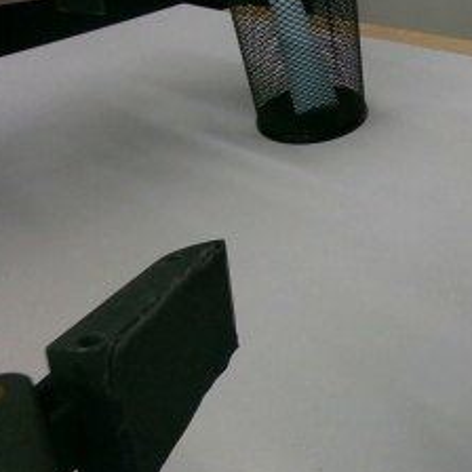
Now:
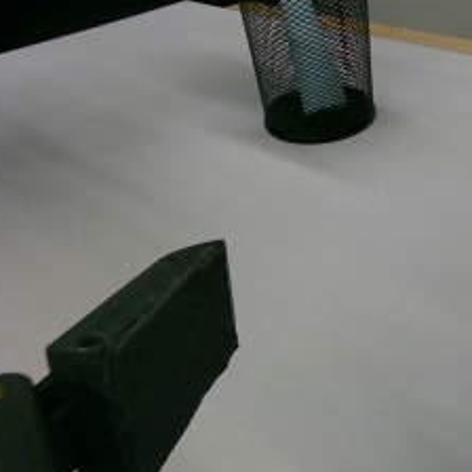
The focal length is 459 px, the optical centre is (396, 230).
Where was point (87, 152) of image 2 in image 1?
[80, 154]
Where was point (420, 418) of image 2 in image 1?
[403, 417]
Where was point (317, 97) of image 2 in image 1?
[307, 98]
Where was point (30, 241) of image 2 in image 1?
[20, 242]
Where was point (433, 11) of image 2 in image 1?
[433, 12]
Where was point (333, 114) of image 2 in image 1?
[324, 114]
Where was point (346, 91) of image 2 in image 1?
[337, 91]
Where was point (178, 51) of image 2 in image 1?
[173, 53]
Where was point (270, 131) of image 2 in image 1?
[262, 131]
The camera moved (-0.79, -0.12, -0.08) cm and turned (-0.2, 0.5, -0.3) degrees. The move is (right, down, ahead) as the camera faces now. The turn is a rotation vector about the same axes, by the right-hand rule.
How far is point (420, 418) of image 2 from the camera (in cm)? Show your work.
Same point in image 1: (403, 417)
Lens distortion: small
With the camera's turn undone = (403, 417) rotated by (0.2, -0.5, 0.3) degrees = (398, 415)
Shift in x = 398 - 420 = -22 px
Pixels from centre = 398 - 396 = 2 px
Depth = (focal length * move right - pixels from centre * move ahead) / shift = (459 * (-0.79) - 2 * (-0.08)) / (-22) = (-362.61 - (-0.16)) / (-22) = -362.45 / (-22) = 16.5 cm
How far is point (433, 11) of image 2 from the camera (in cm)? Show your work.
Same point in image 1: (433, 12)
Lens distortion: small
With the camera's turn undone = (433, 12) rotated by (0.2, -0.5, 0.3) degrees = (430, 10)
Shift in x = 430 - 433 = -3 px, too small to triangulate
Estimated depth: about 151.6 cm
